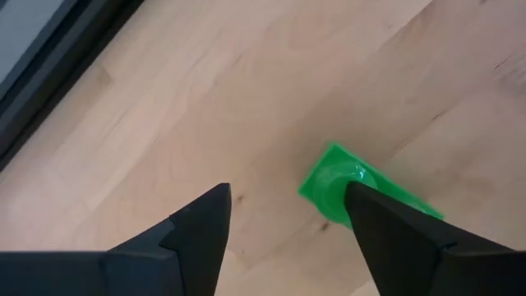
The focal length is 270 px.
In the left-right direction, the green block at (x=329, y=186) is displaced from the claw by 1.8cm right.
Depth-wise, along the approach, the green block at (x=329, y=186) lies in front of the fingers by 0.7cm.
